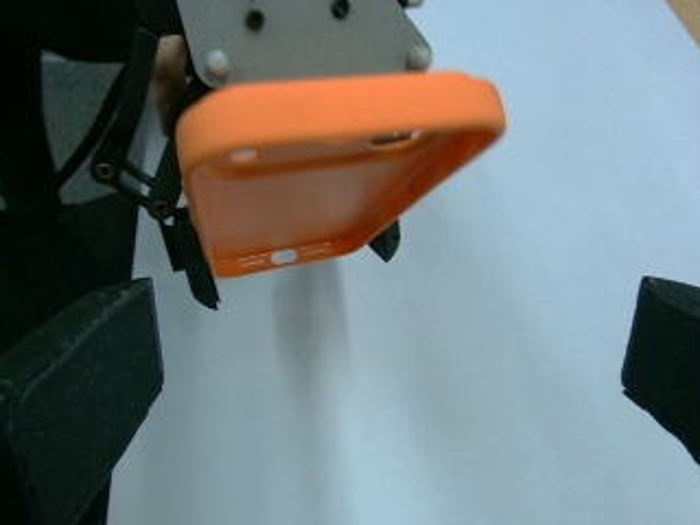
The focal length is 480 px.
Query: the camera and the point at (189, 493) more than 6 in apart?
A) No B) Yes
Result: B
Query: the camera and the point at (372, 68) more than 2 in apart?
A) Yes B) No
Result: A
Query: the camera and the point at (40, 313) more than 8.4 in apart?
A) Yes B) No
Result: A
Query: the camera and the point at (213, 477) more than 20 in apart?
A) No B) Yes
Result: A
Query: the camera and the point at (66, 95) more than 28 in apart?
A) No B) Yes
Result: B
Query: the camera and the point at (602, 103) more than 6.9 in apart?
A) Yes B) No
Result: A
